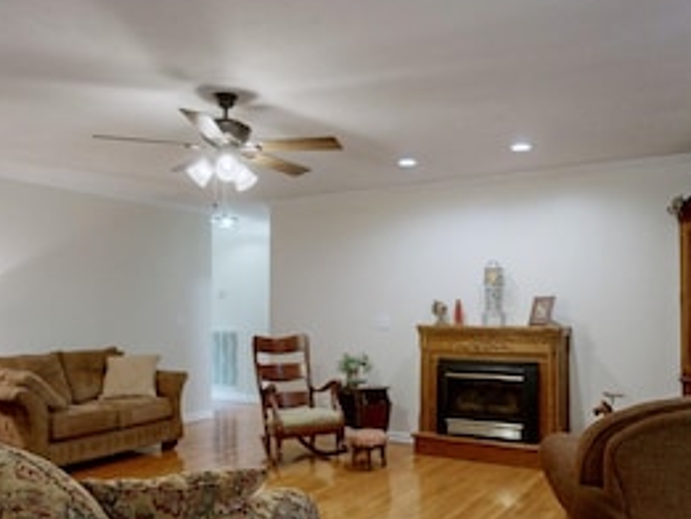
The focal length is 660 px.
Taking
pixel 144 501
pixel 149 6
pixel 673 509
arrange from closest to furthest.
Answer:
pixel 144 501 < pixel 673 509 < pixel 149 6

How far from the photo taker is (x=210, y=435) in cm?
646

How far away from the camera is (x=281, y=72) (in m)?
3.30

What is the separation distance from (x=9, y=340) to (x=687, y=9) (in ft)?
18.3

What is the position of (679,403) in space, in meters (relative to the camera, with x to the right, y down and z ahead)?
(1.09, 0.47, 2.08)

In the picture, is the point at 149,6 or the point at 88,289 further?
the point at 88,289

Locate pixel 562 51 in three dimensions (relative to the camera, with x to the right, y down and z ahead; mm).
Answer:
(994, -932, 3039)

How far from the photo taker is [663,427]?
79.1 inches

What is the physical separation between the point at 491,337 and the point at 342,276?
1753mm

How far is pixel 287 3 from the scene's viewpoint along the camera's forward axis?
259 centimetres

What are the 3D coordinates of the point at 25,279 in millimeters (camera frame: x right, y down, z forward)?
(-2829, 199, 5962)

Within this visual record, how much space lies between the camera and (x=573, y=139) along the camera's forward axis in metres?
4.60

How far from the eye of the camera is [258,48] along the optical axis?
9.87ft

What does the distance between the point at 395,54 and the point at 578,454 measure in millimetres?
1913

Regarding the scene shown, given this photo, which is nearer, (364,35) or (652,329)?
(364,35)

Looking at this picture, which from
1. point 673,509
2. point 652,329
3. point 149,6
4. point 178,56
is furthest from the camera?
point 652,329

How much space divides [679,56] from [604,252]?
2512 mm

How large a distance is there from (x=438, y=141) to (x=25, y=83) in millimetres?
2572

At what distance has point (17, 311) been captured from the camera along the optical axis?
19.2ft

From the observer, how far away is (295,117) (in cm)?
404

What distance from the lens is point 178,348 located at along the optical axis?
7363 millimetres

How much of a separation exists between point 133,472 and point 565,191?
4162 mm

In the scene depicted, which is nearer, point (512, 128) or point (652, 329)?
point (512, 128)
